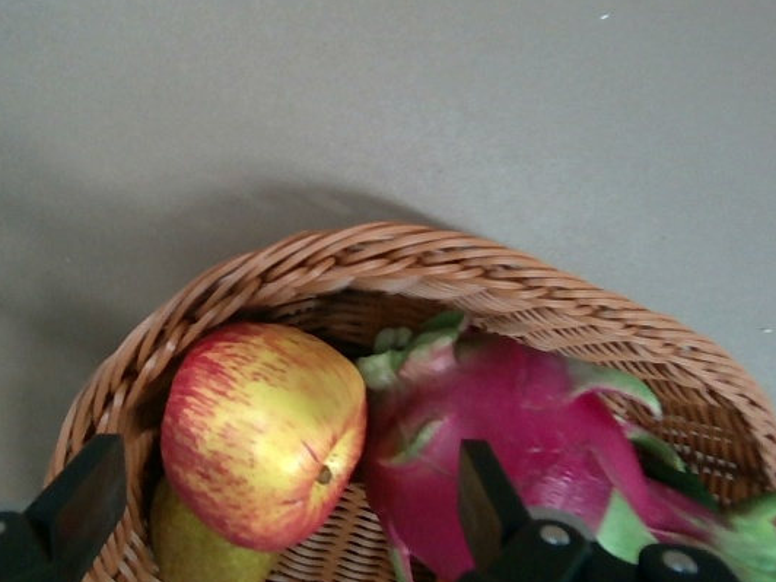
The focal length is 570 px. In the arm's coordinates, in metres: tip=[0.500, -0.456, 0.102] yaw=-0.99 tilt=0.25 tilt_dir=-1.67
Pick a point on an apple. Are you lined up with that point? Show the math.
Apple: at (264, 435)
Spot straight below the gripper: (288, 455)
Error right in the image ≈ -0.008 m
Error up in the image ≈ 0.006 m
Image right, in the arm's axes = (cos(yaw), sin(yaw)) = (cos(-0.99), sin(-0.99)) = (0.549, -0.836)
Image up, in the arm's axes = (-sin(yaw), cos(yaw)) = (0.836, 0.549)
Move = error right × image right + error up × image up = -0.008 × (0.549, -0.836) + 0.006 × (0.836, 0.549) = (0.001, 0.010) m
New position = tip + move = (0.500, -0.456) + (0.001, 0.010) = (0.501, -0.446) m
Length of the move = √(0.001² + 0.010²) = 0.010 m
Lined up (within 0.02 m)? 0.010 < 0.02, so yes
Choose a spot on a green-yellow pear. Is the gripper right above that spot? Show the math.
Green-yellow pear: at (200, 568)
Spot straight below the gripper: (288, 455)
Error right in the image ≈ -0.033 m
Error up in the image ≈ -0.070 m
Image right, in the arm's axes = (cos(yaw), sin(yaw)) = (cos(-0.99), sin(-0.99)) = (0.549, -0.836)
Image up, in the arm's axes = (-sin(yaw), cos(yaw)) = (0.836, 0.549)
Move = error right × image right + error up × image up = -0.033 × (0.549, -0.836) + (-0.070) × (0.836, 0.549) = (-0.077, -0.011) m
New position = tip + move = (0.500, -0.456) + (-0.077, -0.011) = (0.423, -0.467) m
Length of the move = √((-0.077)² + (-0.011)²) = 0.078 m
Lined up (within 0.02 m)? 0.078 ≥ 0.02, so no
